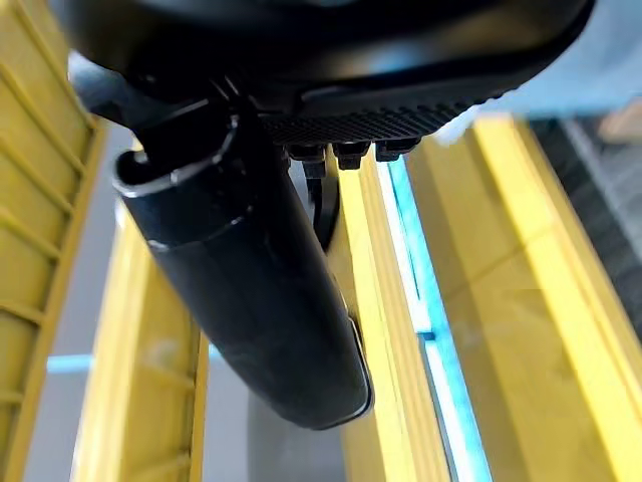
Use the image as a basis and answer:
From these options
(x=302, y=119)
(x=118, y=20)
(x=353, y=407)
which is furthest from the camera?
(x=353, y=407)

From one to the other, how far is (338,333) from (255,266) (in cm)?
3.4

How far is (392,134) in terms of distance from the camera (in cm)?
7.3

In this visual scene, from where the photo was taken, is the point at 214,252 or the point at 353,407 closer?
the point at 214,252

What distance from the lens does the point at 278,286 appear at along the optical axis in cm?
6.6

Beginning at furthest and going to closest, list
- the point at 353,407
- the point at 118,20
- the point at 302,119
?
the point at 353,407, the point at 302,119, the point at 118,20

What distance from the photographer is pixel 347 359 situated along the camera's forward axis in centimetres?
8.7

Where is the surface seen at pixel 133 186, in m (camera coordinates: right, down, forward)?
(-0.035, -0.012, 0.056)

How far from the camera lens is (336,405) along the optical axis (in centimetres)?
9.0

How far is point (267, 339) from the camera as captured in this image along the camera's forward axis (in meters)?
0.071

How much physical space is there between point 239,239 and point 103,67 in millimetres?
35

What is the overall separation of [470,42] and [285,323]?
0.063 metres

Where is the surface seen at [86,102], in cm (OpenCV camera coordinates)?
(-4.1, -2.6, 5.3)

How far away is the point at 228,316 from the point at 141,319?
462mm

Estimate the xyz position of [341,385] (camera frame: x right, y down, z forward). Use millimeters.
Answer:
(6, 39, 88)

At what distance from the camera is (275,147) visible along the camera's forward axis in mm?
67

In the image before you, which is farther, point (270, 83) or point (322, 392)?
point (322, 392)

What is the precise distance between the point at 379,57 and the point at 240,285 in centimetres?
4.9

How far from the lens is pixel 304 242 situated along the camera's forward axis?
0.070 meters

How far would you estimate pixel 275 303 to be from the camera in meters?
0.067

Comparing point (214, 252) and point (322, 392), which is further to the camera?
point (322, 392)

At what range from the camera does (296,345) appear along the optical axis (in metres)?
0.075
